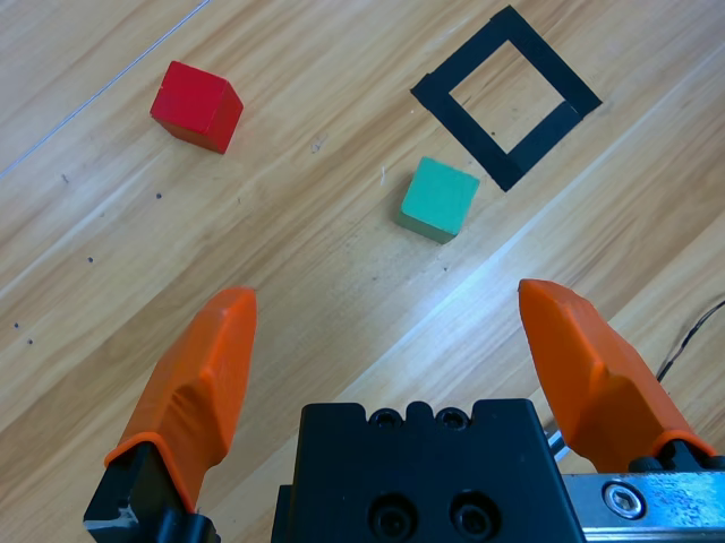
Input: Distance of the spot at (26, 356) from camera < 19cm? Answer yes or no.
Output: no
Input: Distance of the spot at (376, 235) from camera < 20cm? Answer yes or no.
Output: no
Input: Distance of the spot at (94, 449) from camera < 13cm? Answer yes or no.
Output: no
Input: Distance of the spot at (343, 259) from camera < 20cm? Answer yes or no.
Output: no
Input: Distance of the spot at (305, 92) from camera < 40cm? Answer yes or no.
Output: yes
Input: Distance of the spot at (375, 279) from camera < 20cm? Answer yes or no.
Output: no
